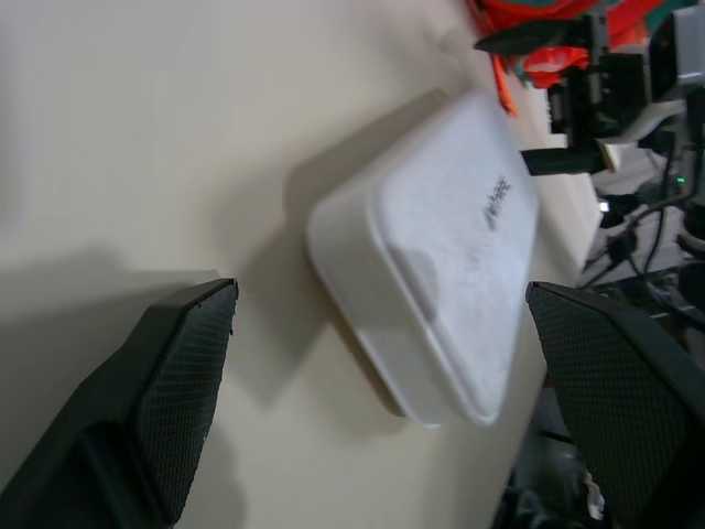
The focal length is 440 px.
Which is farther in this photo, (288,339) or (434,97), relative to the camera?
(434,97)

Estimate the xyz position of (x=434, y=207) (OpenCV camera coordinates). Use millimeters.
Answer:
(25, -18, 133)

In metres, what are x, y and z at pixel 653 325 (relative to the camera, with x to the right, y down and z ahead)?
(0.051, 0.010, 0.072)

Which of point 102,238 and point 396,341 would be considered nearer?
point 102,238

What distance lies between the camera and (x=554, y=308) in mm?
93

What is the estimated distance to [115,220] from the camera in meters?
0.090

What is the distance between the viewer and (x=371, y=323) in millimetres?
123

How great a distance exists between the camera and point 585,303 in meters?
0.081

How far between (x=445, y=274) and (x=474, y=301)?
0.70 inches

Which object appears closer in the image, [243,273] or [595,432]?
[595,432]

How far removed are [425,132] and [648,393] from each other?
110 millimetres

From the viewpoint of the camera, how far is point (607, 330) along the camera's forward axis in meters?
0.073

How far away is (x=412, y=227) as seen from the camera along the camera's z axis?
11.8 centimetres

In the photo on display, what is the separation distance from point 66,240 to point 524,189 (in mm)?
205

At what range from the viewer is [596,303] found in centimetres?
8.1

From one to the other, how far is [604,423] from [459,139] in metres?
0.123

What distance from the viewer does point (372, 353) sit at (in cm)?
12.9

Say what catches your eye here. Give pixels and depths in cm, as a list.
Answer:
- box (436, 288): 11.9 cm
